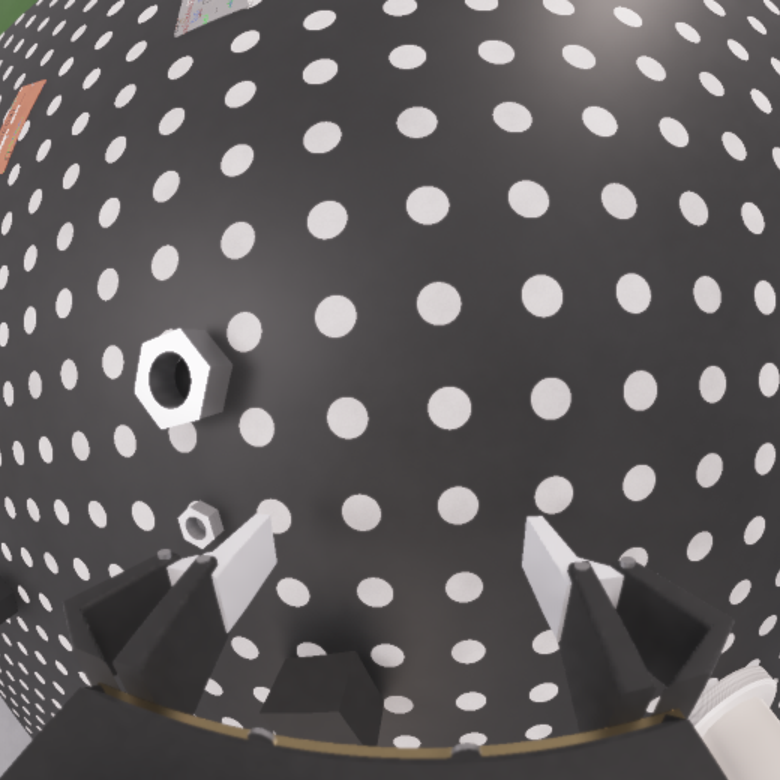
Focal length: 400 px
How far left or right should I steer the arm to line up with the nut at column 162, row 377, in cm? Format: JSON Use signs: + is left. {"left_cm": 10.8}
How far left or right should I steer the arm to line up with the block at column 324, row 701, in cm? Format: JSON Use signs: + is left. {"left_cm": 3.5}
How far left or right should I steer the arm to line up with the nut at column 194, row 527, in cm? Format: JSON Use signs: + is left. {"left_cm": 10.5}
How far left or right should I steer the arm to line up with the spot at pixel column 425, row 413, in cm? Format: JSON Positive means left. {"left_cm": -1.1}
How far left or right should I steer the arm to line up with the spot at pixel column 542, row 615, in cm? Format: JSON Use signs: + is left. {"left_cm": -7.0}
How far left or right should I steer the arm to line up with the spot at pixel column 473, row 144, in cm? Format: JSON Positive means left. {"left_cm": -3.1}
